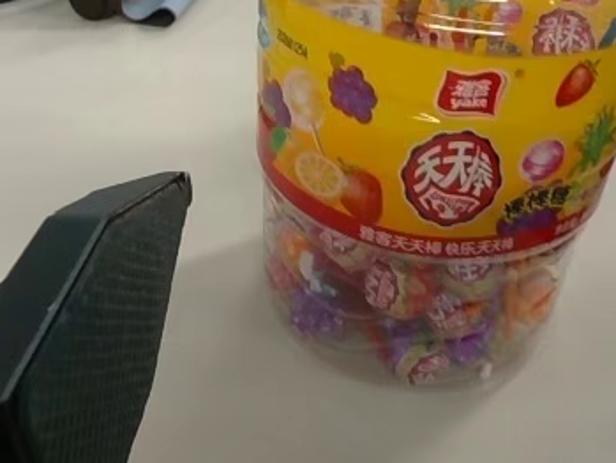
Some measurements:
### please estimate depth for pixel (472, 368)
21.6 centimeters

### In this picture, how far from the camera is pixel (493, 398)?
23.2 centimeters

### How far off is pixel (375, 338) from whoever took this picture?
21.3 centimeters

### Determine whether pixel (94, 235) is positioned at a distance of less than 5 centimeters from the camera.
no

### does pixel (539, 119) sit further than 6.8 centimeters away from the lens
yes

